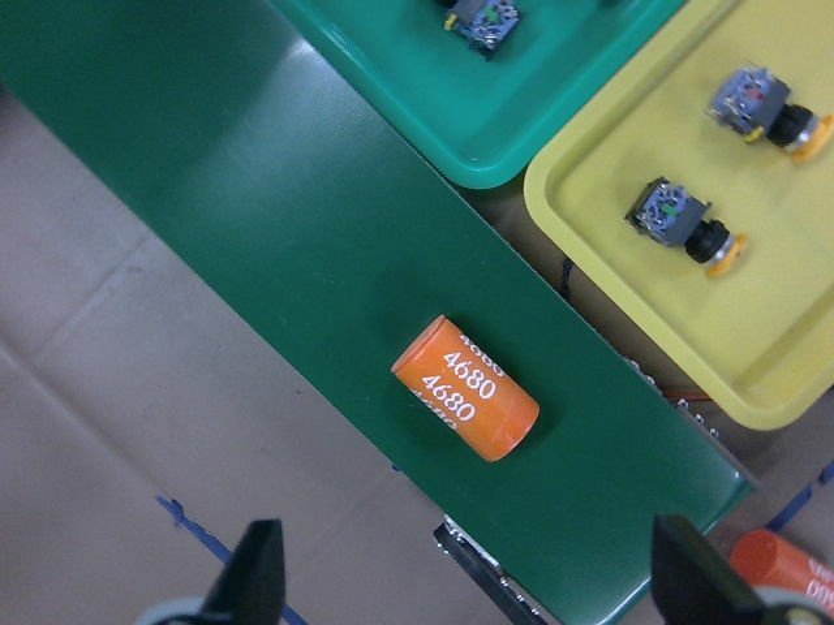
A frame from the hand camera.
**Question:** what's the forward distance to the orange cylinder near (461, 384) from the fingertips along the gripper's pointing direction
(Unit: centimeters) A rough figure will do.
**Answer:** Around 18 cm

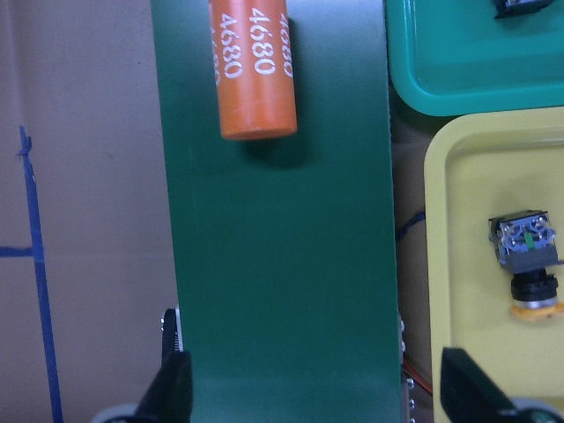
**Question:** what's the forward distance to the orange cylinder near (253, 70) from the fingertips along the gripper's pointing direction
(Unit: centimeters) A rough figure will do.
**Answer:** Around 7 cm

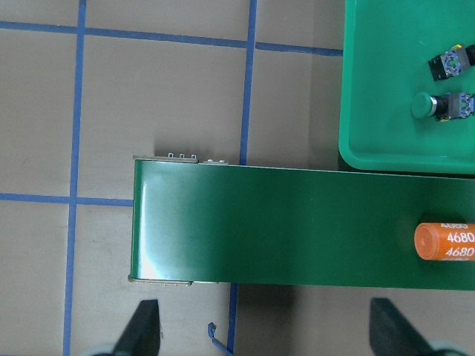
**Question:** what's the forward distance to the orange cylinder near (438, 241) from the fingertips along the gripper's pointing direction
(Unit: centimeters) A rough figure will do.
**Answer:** Around 25 cm

